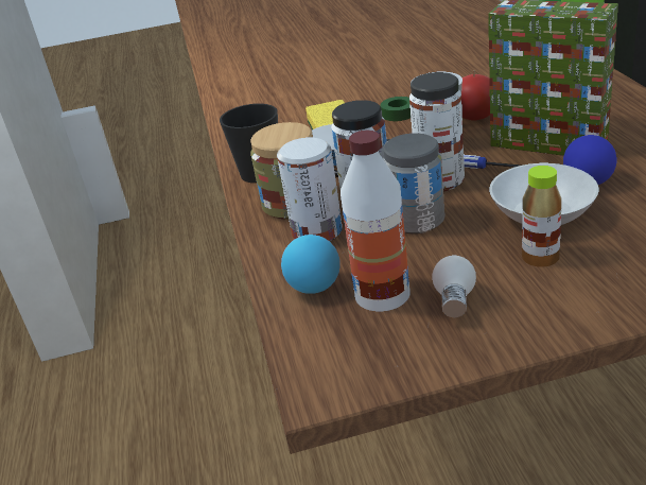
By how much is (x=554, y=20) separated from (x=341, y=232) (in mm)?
389

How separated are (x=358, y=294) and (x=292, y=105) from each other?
60.2 cm

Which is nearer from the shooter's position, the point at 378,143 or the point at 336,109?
the point at 378,143

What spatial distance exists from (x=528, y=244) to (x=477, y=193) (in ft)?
0.58

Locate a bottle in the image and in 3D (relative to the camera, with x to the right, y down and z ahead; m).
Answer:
[374, 227], at (0.053, -0.015, 0.780)

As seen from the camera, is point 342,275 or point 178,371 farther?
point 178,371

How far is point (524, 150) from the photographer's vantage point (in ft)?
3.62

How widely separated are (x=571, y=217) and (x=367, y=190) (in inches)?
11.02

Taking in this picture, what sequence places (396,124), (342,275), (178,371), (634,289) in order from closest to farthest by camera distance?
(634,289) < (342,275) < (396,124) < (178,371)

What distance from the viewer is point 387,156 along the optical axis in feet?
3.00

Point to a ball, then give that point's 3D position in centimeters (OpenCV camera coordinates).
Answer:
[592, 157], at (34.0, -10.7, 95.4)

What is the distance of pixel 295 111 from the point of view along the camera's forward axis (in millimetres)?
1334

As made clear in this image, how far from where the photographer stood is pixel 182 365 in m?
2.26

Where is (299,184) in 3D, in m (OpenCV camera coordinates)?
(-0.028, -0.070, 0.917)

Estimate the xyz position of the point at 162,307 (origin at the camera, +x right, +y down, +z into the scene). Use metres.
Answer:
(-0.520, 0.210, 2.515)

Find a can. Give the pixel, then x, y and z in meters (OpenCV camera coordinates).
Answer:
(310,188), at (-0.015, -0.065, 0.919)

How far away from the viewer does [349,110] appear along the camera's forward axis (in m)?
0.97

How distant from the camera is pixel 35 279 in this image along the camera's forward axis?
2215mm

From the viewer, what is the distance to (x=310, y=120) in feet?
4.12

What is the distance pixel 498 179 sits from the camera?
97.3cm
